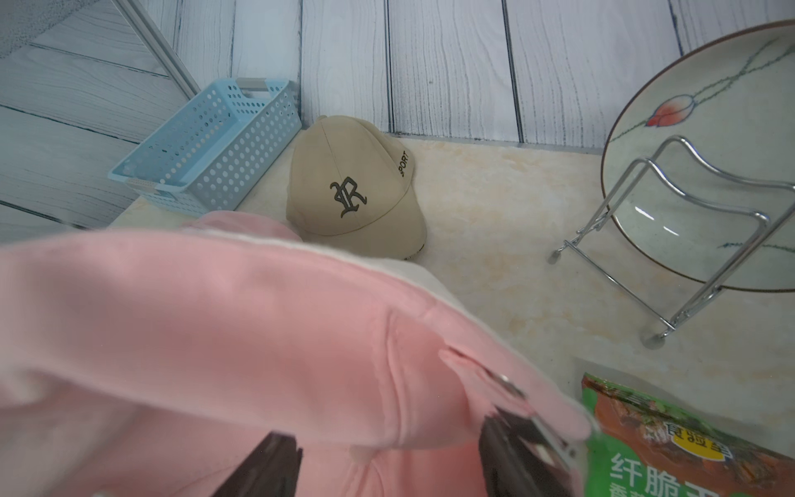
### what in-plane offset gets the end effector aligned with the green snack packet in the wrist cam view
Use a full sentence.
In its own frame, the gripper should go toward the green snack packet by 7.1 in right and 4.1 in down.

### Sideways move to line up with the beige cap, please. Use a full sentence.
With respect to the gripper tips, the lateral displacement of the beige cap is 2.1 in left.

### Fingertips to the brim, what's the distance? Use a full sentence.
Measured from the fingertips, the brim is 10.3 in away.

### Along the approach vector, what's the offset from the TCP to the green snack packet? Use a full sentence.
The gripper's remaining advance to be level with the green snack packet is 2.2 in.

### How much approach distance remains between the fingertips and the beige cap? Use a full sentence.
The forward distance from the fingertips along the tool axis to the beige cap is 11.1 in.

